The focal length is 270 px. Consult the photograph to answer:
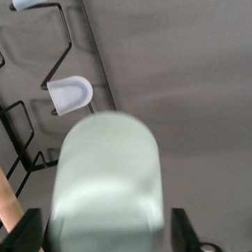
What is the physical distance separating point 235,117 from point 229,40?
0.096 metres

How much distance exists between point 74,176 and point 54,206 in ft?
0.054

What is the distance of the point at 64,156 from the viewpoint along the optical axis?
160 mm

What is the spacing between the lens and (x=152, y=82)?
1.052 feet

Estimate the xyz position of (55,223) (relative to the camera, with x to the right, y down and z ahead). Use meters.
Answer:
(-0.031, 0.043, 0.118)

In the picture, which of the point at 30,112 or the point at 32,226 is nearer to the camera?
the point at 32,226

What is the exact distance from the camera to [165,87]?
0.324m

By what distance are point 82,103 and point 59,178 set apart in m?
0.049

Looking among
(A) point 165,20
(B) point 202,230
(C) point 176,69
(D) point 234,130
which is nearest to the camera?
(A) point 165,20

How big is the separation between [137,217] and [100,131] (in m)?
0.067

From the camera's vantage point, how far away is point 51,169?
0.355 m

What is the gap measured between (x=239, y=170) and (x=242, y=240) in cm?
13.5

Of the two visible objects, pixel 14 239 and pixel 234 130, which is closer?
pixel 14 239

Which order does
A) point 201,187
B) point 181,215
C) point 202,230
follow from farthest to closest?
point 202,230, point 201,187, point 181,215

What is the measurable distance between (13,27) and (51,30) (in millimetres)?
41

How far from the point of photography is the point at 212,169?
0.375 meters

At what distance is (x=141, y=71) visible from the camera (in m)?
0.315

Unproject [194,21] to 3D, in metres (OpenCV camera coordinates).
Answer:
(0.075, -0.114, 0.297)

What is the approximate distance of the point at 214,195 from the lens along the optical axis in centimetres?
39.3

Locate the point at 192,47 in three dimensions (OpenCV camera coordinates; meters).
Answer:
(0.075, -0.089, 0.308)

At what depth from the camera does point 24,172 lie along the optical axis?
13.91 inches

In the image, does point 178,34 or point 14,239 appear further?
point 178,34

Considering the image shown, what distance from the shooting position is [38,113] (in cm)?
32.4
